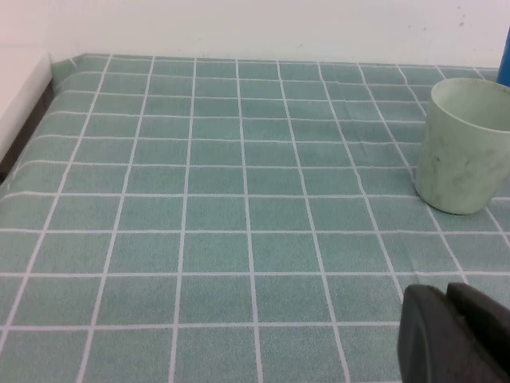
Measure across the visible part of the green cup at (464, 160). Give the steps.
True span: about 10.5 cm
Edge pixels: (454, 213), (480, 79)
Span in the image = sqrt((480 - 454)^2 + (213 - 79)^2) = 136 px
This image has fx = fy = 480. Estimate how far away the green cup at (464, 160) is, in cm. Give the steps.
Depth = focal length * true span / span in the image = 480 * 10.5 / 136 = 37.1 cm
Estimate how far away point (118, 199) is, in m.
0.376
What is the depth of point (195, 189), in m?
0.390
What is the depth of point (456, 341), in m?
0.087
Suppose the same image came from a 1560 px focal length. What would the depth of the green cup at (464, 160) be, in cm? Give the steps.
Depth = focal length * true span / span in the image = 1560 * 10.5 / 136 = 120.4 cm
